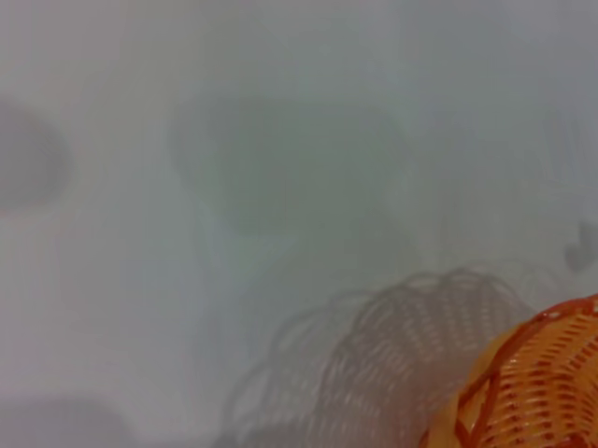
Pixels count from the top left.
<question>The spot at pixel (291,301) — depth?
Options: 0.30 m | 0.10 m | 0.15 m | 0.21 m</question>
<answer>0.21 m</answer>
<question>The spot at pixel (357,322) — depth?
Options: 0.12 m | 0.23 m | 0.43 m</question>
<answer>0.23 m</answer>
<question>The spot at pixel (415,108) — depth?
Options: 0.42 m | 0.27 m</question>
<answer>0.27 m</answer>
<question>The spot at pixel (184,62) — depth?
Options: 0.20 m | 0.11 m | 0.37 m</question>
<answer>0.20 m</answer>
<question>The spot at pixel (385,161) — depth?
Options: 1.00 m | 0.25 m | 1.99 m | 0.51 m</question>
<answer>0.25 m</answer>
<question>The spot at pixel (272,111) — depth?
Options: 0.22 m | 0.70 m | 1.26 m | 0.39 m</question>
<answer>0.22 m</answer>
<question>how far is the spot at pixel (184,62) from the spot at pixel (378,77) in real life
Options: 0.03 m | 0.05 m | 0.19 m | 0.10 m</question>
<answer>0.10 m</answer>
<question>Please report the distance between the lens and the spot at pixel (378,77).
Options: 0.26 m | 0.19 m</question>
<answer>0.26 m</answer>
